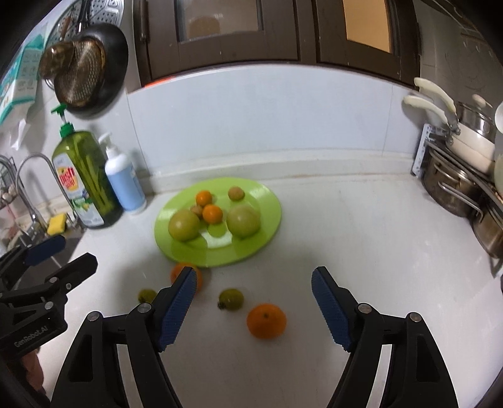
true distance the round lime-green plastic plate @ column 267, row 201 to the white countertop @ column 361, row 235: 174 millimeters
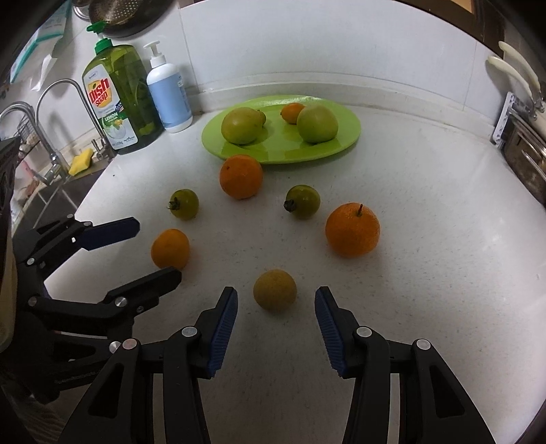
true distance the small yellowish fruit @ column 274, row 290 to the green plate @ column 347, row 136: 202 millimeters
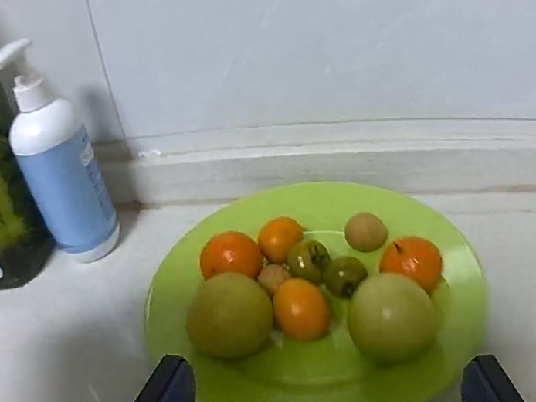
true distance the orange @ column 300, row 309 to the small pale round fruit @ column 365, row 231: 87 millimeters
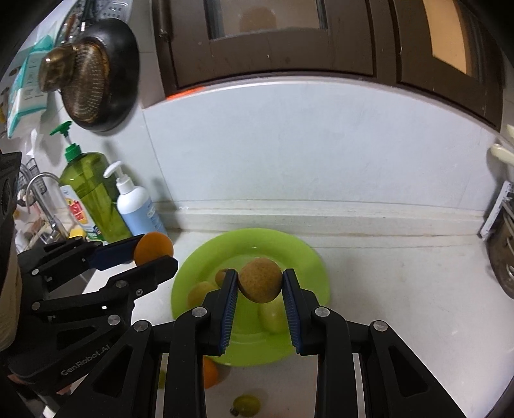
true distance the brown pear @ column 260, row 283 to the green dish soap bottle @ column 90, row 196: 308 millimeters
